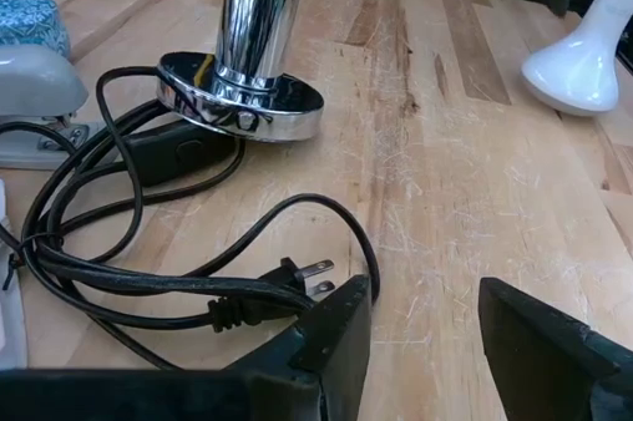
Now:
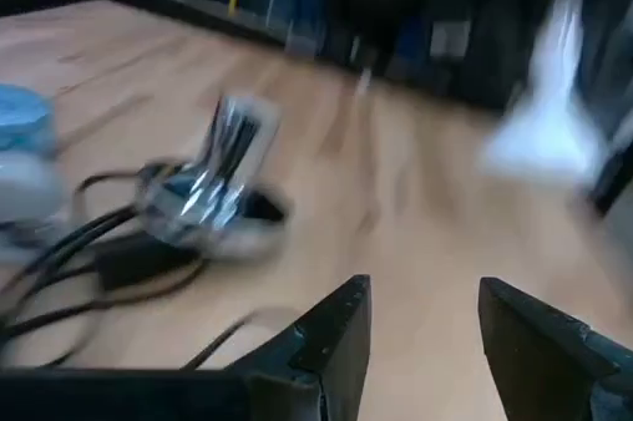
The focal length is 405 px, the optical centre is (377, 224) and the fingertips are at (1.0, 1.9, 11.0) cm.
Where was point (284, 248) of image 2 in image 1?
[322, 134]
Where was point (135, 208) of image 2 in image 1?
[161, 102]
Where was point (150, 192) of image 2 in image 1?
[173, 82]
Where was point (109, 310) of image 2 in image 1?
[151, 205]
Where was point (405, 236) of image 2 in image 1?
[449, 119]
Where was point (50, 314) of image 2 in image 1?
[95, 211]
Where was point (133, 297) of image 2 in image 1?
[175, 190]
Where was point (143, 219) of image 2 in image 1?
[173, 113]
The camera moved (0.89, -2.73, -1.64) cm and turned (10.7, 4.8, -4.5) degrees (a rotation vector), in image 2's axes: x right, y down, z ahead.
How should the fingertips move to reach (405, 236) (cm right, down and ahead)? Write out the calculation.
In image 1: (449, 119)
Lens distortion: small
With the camera's turn undone = (449, 119) rotated by (-10.7, -4.8, 4.5) degrees = (418, 202)
Shift in y = 202 - 236 = -34 px
Pixels from centre = 202 - 224 = -22 px
Depth = (focal length · move down - pixels from centre · move ahead) / shift = (405 · (-2.73) - (-22) · (-1.64)) / (-34) = (-1105.65 - 36.08) / (-34) = -1141.73 / (-34) = 33.6 cm
Right of the camera = (x - centre x) · depth / focal length = (405 - 377) · 33.6 / 405 = 2.3 cm
Down from the camera = (y - centre y) · depth / focal length = (236 - 224) · 33.6 / 405 = 1.0 cm
Offset = (right, down, depth) - fingertips = (2.3, 1.0, 33.6) - (1.0, 1.9, 11.0) = (1.3, -0.9, 22.6) cm
Would the fingertips close on that exact spot? no
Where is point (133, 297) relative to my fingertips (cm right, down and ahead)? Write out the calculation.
In image 1: (175, 190)
Lens distortion: small
With the camera's turn undone = (175, 190) rotated by (-10.7, -4.8, 4.5) degrees = (132, 248)
Shift in y = 248 - 297 = -49 px
Pixels from centre = 248 - 224 = 24 px
Depth = (focal length · move down - pixels from centre · move ahead) / shift = (405 · (-2.73) - 24 · (-1.64)) / (-49) = (-1105.65 - (-39.36)) / (-49) = -1066.29 / (-49) = 21.8 cm
Right of the camera ≈ -13.3 cm
Down from the camera ≈ 4.0 cm
Offset = (right, down, depth) - fingertips = (-13.3, 4.0, 21.8) - (1.0, 1.9, 11.0) = (-14.3, 2.1, 10.8) cm
Would the fingertips close on that exact spot? no
